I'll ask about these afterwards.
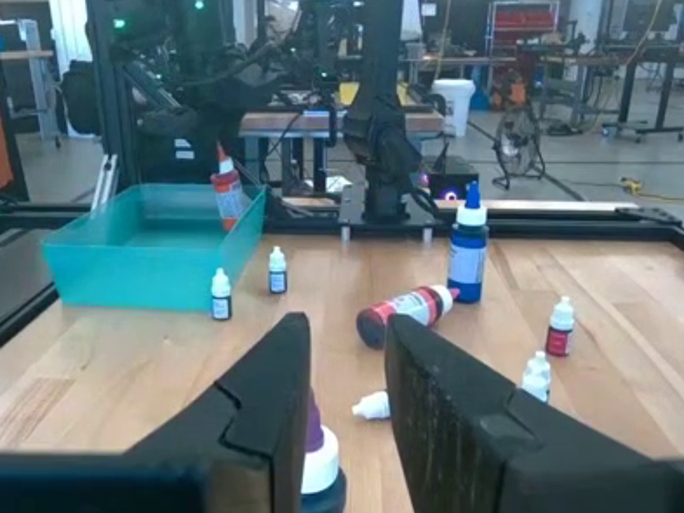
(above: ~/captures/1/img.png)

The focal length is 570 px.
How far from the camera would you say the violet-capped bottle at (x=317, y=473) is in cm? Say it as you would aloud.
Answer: Twenty-two centimetres
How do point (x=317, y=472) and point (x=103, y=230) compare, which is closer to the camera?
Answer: Point (x=317, y=472)
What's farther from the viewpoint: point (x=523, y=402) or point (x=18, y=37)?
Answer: Point (x=18, y=37)
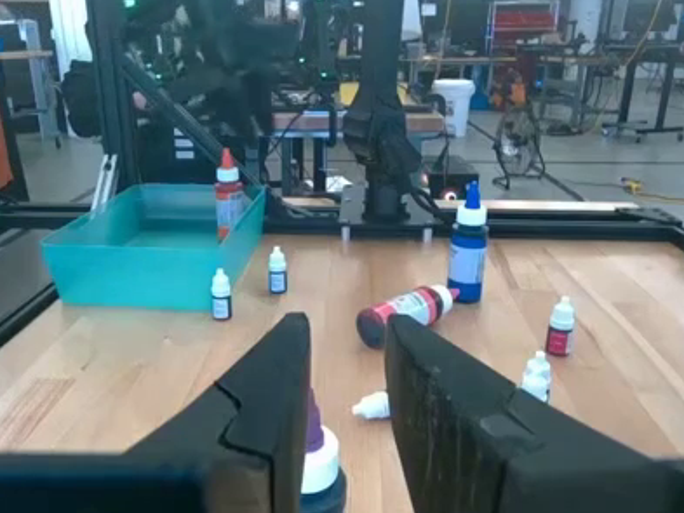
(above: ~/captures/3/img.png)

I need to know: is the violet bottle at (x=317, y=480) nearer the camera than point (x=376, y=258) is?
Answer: Yep
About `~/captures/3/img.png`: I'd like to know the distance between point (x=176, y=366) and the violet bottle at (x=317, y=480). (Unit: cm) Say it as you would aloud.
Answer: Twenty-seven centimetres
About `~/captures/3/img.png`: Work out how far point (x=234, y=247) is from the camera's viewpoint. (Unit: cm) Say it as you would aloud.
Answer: Fifty-nine centimetres
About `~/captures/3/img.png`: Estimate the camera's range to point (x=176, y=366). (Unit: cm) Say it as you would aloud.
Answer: Forty-five centimetres
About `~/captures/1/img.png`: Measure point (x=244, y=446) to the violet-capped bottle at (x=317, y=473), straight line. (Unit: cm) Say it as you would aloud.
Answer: Seventeen centimetres
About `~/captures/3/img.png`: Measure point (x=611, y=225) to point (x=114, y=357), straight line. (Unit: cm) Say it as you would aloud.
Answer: Sixty-four centimetres
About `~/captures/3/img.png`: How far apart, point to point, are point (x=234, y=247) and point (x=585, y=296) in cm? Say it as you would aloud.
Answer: Thirty-seven centimetres
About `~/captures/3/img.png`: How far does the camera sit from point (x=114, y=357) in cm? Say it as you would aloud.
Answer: Forty-six centimetres
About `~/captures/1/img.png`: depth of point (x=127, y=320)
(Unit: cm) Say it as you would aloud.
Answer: Fifty-two centimetres
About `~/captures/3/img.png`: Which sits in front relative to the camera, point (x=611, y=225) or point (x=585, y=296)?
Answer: Point (x=585, y=296)
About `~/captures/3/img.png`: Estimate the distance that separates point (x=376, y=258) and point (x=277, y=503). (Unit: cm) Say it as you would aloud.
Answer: Sixty-three centimetres
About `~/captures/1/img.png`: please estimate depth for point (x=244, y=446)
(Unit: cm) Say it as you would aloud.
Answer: Six centimetres
